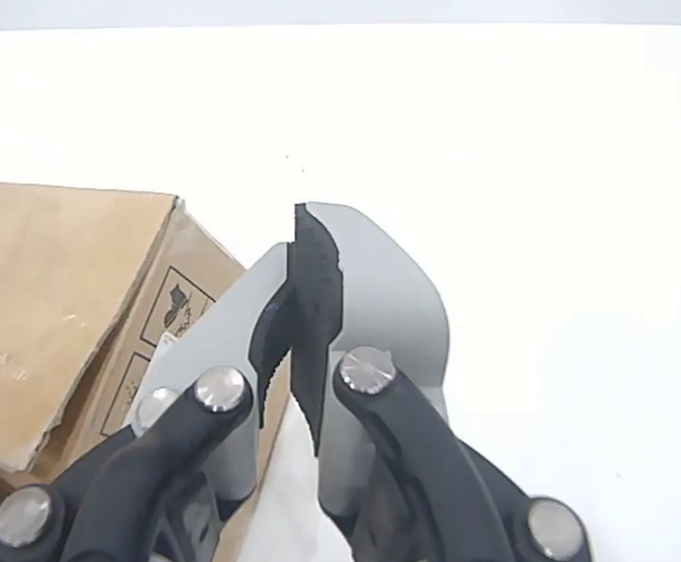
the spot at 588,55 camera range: 37.5 centimetres
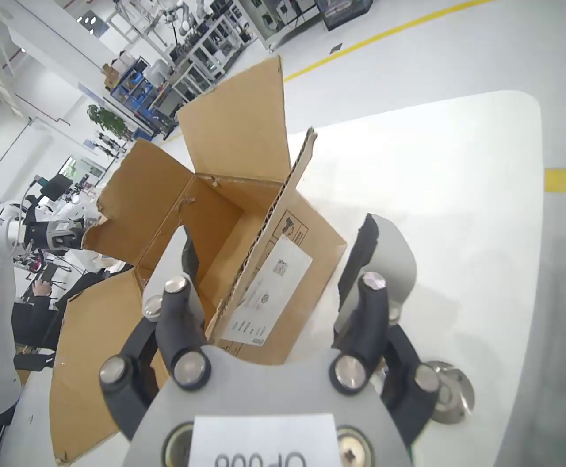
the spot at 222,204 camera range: 49.4 centimetres
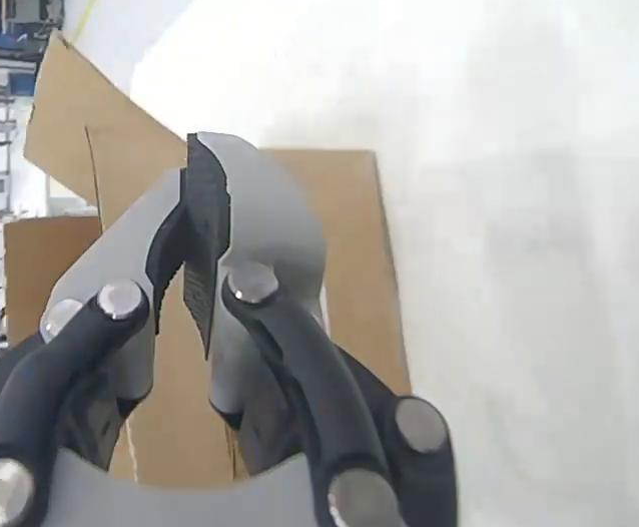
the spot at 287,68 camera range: 48.0 centimetres
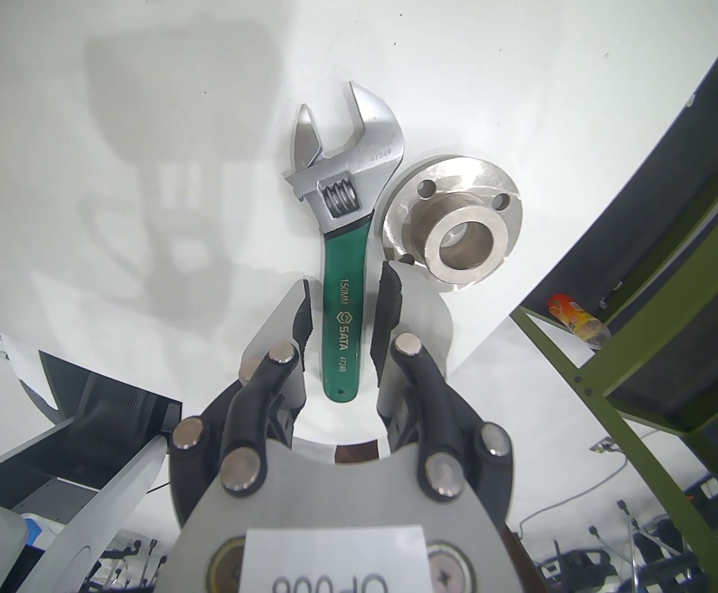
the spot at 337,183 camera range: 9.7 centimetres
